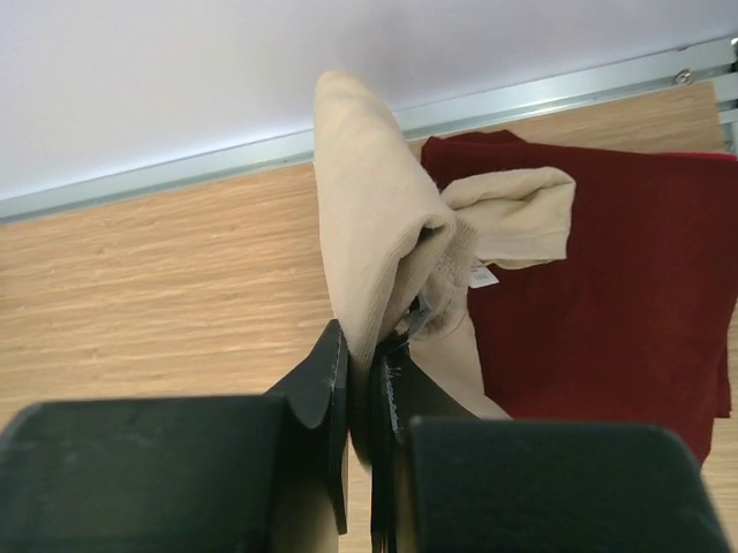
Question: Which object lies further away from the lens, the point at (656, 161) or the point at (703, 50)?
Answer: point at (703, 50)

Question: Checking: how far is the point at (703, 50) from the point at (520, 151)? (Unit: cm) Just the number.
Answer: 18.6

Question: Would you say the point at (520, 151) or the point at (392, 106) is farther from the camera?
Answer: point at (392, 106)

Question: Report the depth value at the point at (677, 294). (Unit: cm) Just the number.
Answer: 30.4

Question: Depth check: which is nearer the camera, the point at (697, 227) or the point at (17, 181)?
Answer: point at (697, 227)

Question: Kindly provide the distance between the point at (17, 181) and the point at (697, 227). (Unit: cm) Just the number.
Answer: 66.2

